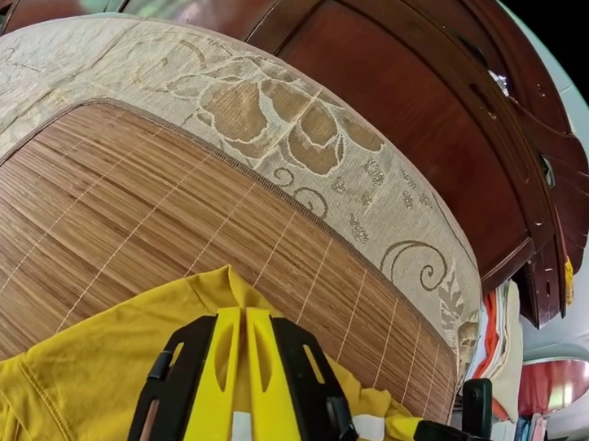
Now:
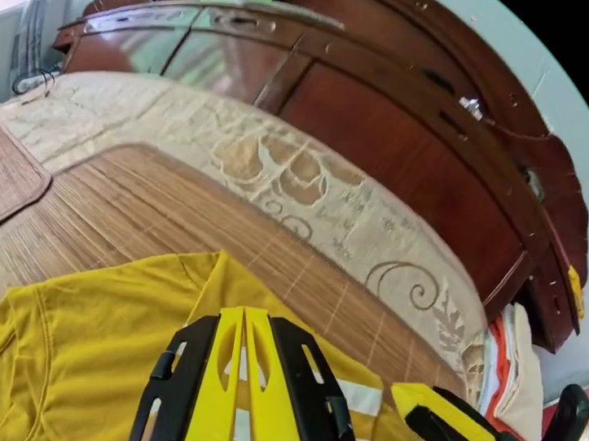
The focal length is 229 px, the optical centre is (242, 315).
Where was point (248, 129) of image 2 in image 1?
[244, 72]
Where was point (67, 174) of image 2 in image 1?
[10, 163]
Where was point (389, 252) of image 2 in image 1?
[406, 232]
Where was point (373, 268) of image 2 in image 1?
[388, 248]
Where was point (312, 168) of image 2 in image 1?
[327, 126]
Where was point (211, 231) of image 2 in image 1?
[215, 222]
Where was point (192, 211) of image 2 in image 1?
[186, 194]
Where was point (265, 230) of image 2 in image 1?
[278, 212]
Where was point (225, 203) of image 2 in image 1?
[225, 176]
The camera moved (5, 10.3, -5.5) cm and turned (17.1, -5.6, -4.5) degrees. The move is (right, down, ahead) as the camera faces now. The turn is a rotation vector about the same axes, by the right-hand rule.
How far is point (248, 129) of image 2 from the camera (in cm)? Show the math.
In image 1: (244, 72)
Lens distortion: too large to triangulate
Depth: about 44.2 cm
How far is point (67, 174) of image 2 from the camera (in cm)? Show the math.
In image 1: (10, 163)
Lens distortion: too large to triangulate
Depth: about 33.1 cm
